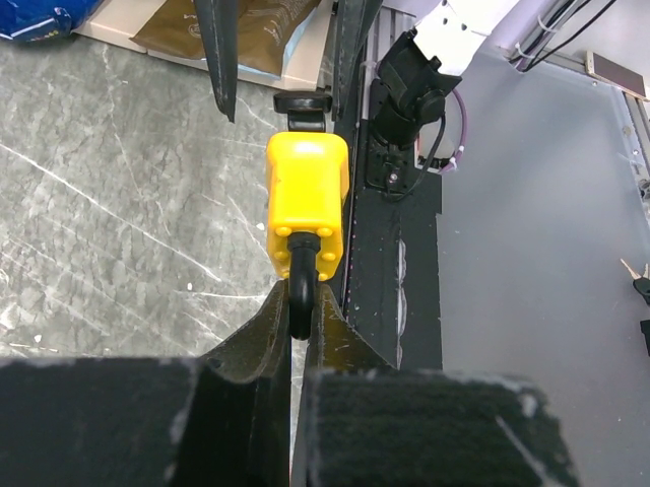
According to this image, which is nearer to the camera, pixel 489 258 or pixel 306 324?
pixel 306 324

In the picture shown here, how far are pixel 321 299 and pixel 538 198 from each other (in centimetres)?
58.6

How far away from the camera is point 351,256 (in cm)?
48.2

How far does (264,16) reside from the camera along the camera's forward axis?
52.7 cm

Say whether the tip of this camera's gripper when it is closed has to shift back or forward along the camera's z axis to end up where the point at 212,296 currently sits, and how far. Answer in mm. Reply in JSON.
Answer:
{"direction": "forward", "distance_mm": 273}

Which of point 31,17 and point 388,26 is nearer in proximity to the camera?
point 31,17

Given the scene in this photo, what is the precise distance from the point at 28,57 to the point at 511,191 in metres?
0.672

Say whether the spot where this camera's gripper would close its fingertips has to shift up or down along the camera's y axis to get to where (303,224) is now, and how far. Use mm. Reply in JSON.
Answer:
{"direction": "up", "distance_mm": 24}

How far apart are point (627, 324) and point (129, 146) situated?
0.693m

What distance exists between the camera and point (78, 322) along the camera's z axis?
38.0cm

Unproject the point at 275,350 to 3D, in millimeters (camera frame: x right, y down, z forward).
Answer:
(-10, 23, 87)

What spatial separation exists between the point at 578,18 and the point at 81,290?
33.47 inches

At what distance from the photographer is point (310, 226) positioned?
121mm

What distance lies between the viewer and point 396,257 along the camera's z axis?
1.620ft

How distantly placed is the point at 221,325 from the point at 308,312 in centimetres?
31.9

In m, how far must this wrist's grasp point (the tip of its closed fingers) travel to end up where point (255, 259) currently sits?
0.310

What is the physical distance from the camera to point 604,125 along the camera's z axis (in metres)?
0.726

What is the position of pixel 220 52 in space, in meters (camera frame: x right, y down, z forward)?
(-0.037, -0.069, 0.141)

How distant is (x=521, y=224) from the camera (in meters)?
0.569

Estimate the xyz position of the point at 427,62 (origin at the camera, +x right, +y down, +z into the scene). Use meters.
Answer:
(0.114, -0.203, 0.435)

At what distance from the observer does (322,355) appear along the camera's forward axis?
3.24 inches

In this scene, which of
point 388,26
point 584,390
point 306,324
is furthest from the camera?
point 388,26

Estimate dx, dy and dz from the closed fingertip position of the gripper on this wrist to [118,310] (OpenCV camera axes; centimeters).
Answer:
(-19.9, 4.7, 24.4)

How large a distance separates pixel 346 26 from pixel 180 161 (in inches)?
15.25

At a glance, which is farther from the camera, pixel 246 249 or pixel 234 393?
pixel 246 249

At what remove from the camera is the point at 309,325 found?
102mm

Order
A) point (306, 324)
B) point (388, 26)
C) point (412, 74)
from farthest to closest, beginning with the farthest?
point (388, 26) → point (412, 74) → point (306, 324)
